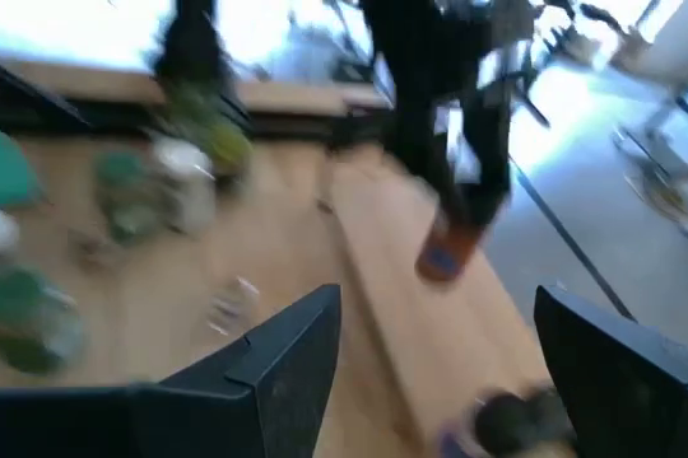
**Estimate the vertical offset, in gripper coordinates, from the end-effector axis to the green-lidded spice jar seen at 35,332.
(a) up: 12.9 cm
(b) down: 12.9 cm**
b

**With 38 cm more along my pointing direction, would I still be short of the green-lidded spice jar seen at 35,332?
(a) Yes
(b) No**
b

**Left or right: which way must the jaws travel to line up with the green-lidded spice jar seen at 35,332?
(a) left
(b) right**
a

